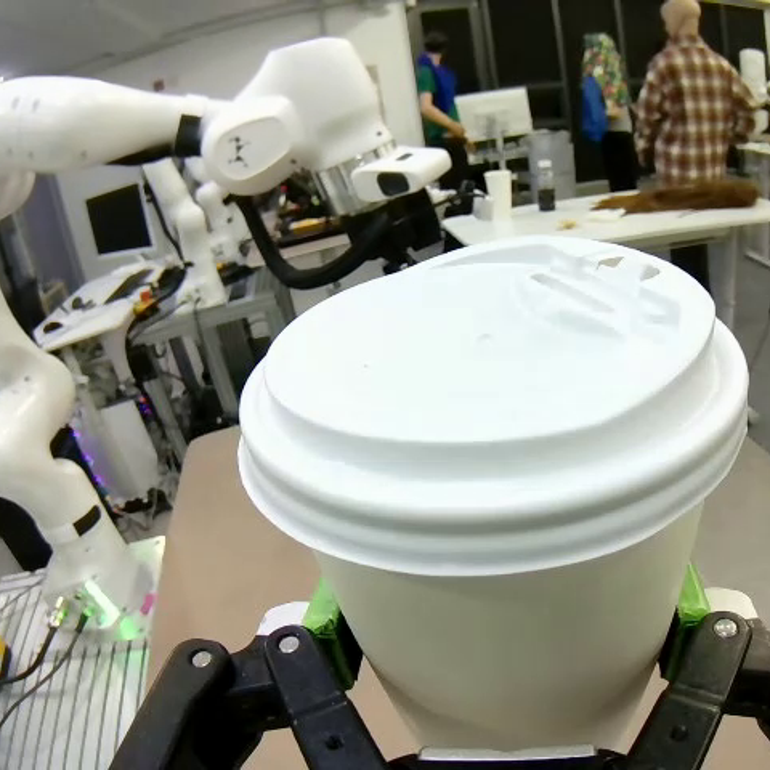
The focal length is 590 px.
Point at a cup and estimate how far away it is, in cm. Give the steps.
Position in the image: (499, 180)
Edge pixels: (498, 170), (498, 217)
Size in pixels = 217 − 170 = 47 px
Physical size ≈ 16.3 cm
Distance = focal length × physical size ÷ size in pixels = 590 × 16.3 ÷ 47 = 204.6 cm
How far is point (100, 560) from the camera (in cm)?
72.4
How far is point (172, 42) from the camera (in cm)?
463.8
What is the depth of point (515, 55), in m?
5.584
